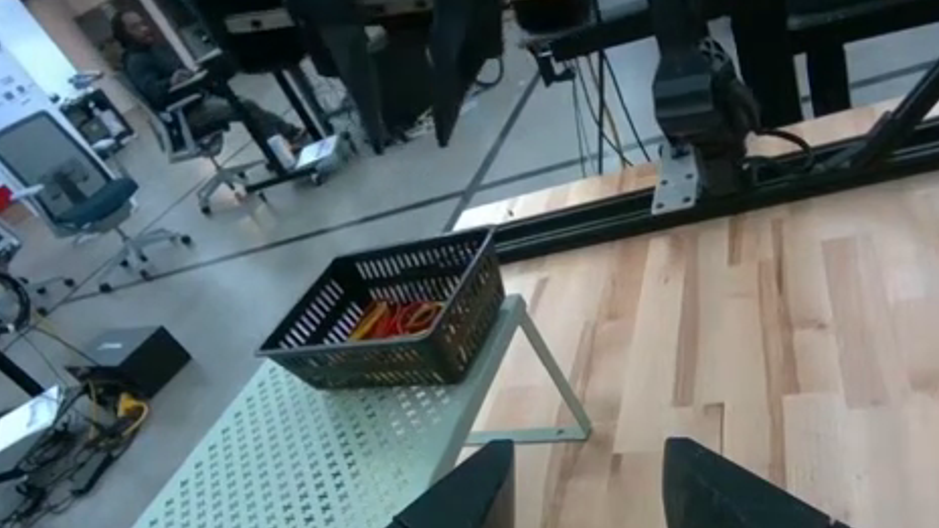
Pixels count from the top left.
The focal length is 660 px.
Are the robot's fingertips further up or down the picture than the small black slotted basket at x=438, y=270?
down
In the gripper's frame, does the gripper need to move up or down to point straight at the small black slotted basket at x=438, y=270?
down
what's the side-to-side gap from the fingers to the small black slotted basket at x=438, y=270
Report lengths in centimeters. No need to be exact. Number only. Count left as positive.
8
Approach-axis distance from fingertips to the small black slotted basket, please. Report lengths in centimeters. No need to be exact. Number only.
38
